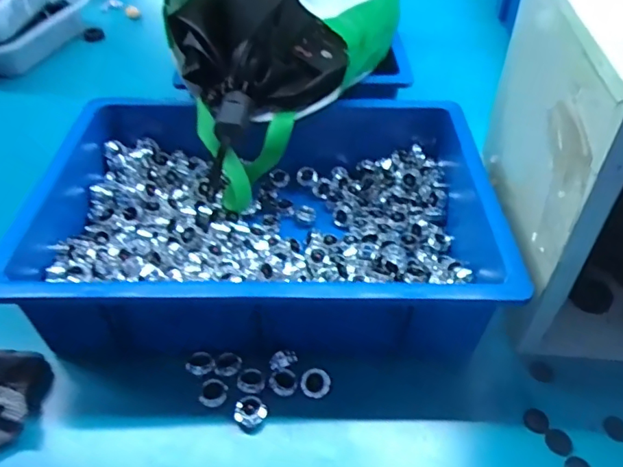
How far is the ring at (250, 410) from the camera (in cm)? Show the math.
Endpoints: (233, 412), (267, 412)
Physical size ≈ 3.0 cm
Size in the image = 267 − 233 = 34 px
Focal length ≈ 520 px
Depth = focal length × physical size ÷ size in the image = 520 × 3.0 ÷ 34 = 45.9 cm
